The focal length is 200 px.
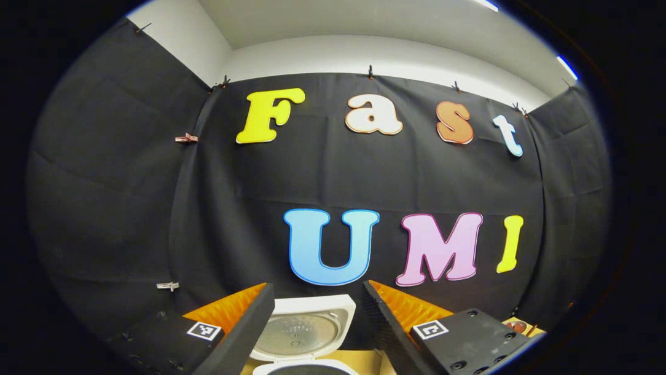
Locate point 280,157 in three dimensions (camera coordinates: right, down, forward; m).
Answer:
(-0.203, -0.133, 0.738)

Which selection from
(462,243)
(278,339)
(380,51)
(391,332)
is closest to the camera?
(391,332)

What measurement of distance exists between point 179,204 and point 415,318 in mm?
897

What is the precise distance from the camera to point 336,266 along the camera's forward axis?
624mm

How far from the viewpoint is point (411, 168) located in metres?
0.70

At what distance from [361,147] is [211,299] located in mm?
944

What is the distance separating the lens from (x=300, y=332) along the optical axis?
0.938 ft

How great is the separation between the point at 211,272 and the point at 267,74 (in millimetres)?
1162

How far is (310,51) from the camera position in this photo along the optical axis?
949 mm

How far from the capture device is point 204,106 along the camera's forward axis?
2.644ft

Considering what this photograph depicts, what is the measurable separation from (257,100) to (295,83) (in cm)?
21.6

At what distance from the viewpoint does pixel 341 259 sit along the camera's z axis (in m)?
0.63

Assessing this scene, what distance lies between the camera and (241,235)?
652 mm

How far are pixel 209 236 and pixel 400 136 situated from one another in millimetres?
897

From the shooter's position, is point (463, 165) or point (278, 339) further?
point (463, 165)

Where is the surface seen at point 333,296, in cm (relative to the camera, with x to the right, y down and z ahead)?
(0.6, 23.5, 32.1)

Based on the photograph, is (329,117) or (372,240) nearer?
(372,240)

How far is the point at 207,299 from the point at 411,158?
3.479ft

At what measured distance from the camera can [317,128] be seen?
0.78m

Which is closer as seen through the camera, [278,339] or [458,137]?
[278,339]

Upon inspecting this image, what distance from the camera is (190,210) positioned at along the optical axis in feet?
2.18

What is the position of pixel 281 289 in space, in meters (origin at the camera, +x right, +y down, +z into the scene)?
(-0.178, 0.414, 0.599)

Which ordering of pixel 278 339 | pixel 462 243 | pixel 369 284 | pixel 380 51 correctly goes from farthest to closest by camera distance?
1. pixel 380 51
2. pixel 462 243
3. pixel 278 339
4. pixel 369 284
